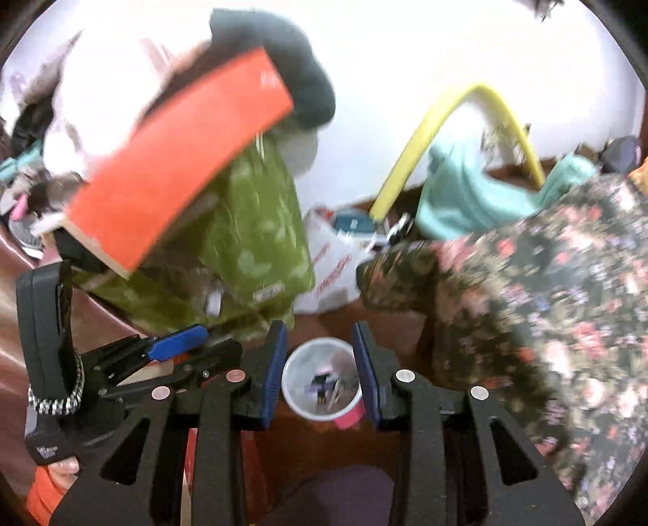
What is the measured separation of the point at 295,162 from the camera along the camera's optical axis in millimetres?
745

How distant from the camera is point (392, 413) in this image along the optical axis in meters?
0.065

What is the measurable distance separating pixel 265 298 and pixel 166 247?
8.04 inches

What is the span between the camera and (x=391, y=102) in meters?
0.612

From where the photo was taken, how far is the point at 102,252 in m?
0.158

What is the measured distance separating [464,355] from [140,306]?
54.3 cm

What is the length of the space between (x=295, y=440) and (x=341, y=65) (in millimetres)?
1058

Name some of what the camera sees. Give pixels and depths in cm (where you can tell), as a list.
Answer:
- green leaf-print bag [259, 251]: 36.9 cm
- yellow hoop [446, 134]
- white cup [322, 380]: 63.5 cm
- floral cloth [547, 304]

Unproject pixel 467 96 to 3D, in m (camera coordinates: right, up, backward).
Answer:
(0.505, 0.574, -0.572)

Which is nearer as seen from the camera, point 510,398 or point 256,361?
point 256,361

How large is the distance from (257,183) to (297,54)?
0.276 m

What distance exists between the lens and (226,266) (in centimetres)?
37.2

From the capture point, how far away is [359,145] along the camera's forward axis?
727mm

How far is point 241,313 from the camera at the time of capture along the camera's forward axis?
49.7 centimetres

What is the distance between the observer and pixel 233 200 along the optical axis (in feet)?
0.954

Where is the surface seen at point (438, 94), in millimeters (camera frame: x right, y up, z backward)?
(393, 556, -584)

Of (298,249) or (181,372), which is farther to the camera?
(298,249)

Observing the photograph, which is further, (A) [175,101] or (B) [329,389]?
(B) [329,389]
